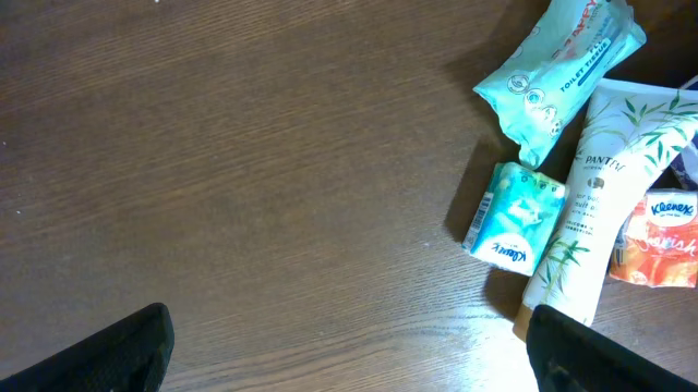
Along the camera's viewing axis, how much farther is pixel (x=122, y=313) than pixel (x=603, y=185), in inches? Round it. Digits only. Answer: 2
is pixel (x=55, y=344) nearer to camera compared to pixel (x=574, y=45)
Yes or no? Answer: No.
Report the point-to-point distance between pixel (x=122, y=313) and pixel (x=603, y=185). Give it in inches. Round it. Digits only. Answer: 15
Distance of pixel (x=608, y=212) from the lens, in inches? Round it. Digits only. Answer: 10
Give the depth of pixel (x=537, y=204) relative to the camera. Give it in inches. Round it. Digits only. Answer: 10
